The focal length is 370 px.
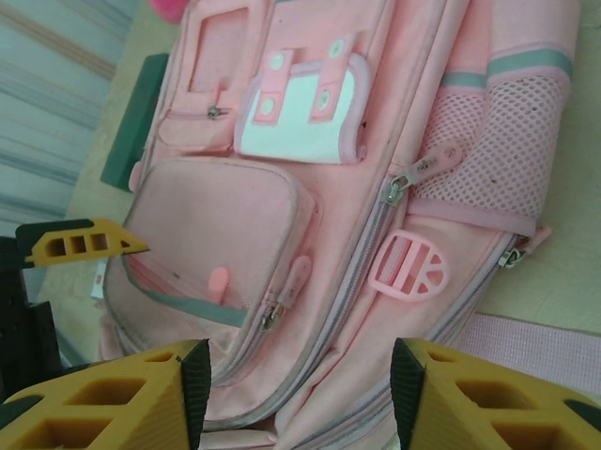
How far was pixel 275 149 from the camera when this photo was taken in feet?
0.845

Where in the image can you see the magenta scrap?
(171,7)

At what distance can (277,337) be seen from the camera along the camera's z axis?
8.29 inches

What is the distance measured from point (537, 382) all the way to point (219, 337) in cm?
17.5

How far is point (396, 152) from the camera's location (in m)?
0.207

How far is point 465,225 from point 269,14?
0.770ft

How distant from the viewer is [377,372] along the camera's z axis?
180 millimetres

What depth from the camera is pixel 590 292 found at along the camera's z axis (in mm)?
179

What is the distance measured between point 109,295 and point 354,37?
10.40 inches

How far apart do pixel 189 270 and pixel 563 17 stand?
0.260 metres

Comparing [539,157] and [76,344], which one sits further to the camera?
[76,344]

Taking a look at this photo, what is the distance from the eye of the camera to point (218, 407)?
0.694 feet

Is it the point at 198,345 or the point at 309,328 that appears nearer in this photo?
the point at 198,345

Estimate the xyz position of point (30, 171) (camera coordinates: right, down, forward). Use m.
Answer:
(-0.481, -0.093, 0.658)

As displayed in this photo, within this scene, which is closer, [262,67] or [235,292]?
[235,292]

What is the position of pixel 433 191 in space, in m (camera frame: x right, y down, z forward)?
(0.071, -0.016, 0.193)

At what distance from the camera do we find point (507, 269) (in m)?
0.205

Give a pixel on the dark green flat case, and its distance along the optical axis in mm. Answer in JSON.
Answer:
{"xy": [131, 131], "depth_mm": 500}

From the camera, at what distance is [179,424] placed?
7.5 centimetres
